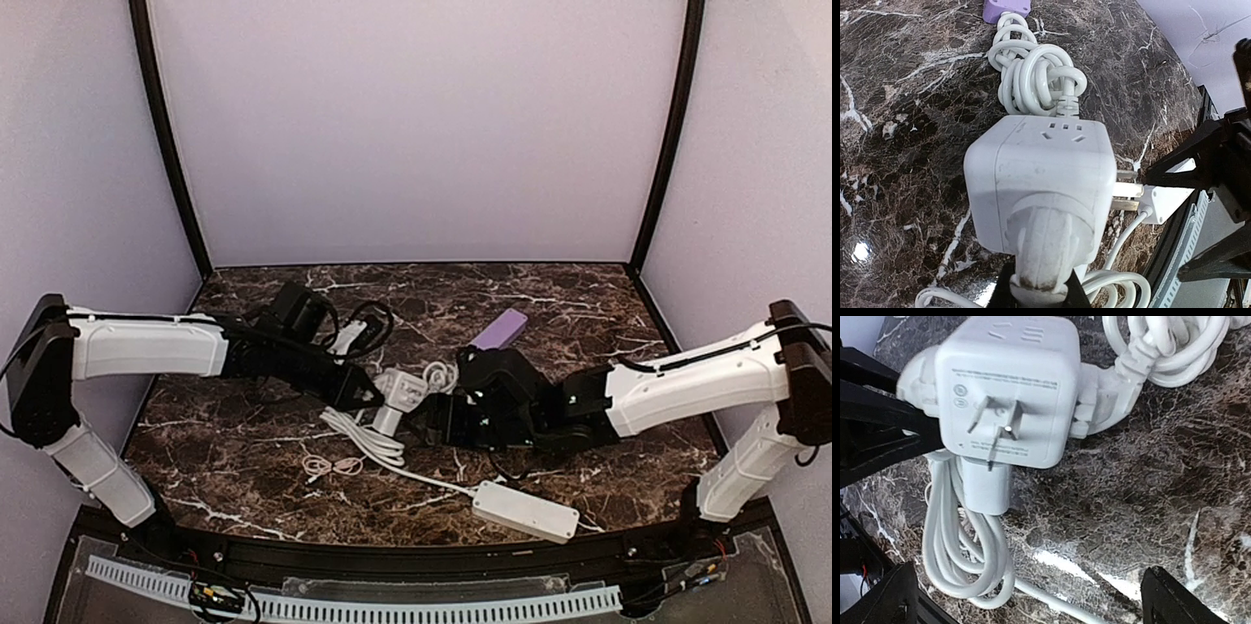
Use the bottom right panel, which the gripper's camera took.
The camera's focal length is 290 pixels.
teleop check: sideways distance from claw to the socket at column 1008, row 362 in cm? Roughly is fine.

Left: 1 cm.

What tool-frame translation puts the tip on the round white stub at column 909, row 385?
a) left: 6 cm, down: 6 cm and forward: 6 cm
b) left: 6 cm, up: 6 cm and forward: 6 cm
c) right: 6 cm, up: 6 cm and forward: 6 cm
d) right: 6 cm, down: 6 cm and forward: 6 cm

b)

Looking at the image, how far left or right of the fingertips is the plug at column 987, row 484?
a) right: 3 cm
b) left: 3 cm

b)

Moving forward 10 cm along where it's aimed, does the hand stay short of the plug at column 987, row 484?
a) No
b) Yes

a)

How far is the socket at column 1008, row 362 in front of your fingers, counting only the direction they point?
a) 4 cm
b) 2 cm

a)

in my own camera frame should I move up or down so I'm pointing straight at the socket at column 1008, row 362
a) up
b) down

a)

